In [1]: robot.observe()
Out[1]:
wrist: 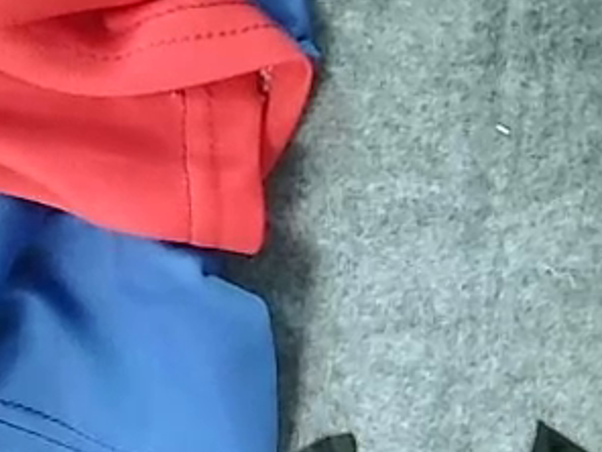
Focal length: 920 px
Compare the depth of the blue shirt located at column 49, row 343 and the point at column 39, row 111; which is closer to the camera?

the point at column 39, row 111

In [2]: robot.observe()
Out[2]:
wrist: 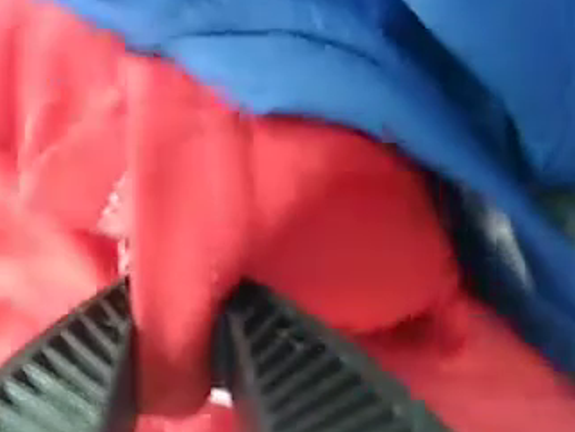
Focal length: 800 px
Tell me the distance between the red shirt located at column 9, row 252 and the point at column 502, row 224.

10.5 cm

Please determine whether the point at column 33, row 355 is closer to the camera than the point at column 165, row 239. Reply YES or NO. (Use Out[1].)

NO

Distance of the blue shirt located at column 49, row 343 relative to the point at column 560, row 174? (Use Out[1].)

13.8 cm

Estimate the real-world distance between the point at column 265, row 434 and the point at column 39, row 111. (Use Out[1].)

9.2 cm

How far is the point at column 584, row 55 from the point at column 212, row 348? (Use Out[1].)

11.2 cm

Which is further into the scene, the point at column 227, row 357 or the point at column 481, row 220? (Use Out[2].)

the point at column 481, row 220

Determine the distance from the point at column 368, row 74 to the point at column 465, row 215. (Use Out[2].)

4.8 cm

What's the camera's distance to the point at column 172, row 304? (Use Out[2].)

12.3 cm

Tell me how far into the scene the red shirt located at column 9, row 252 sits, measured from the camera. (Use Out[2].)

17.4 cm

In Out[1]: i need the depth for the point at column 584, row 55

21.2 cm

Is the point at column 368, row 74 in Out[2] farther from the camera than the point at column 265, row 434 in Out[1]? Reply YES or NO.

NO

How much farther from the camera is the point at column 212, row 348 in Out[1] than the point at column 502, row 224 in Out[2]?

5.3 cm

